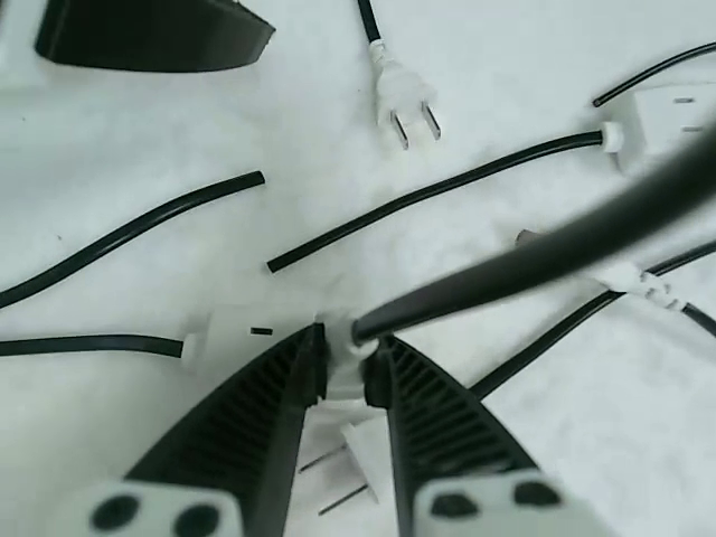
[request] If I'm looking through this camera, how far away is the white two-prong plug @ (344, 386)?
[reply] Approx. 130 mm.
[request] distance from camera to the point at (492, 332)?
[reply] Approx. 171 mm.
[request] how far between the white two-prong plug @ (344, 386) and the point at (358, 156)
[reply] Approx. 99 mm.
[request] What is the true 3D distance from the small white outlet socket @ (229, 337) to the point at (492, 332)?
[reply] Approx. 87 mm.
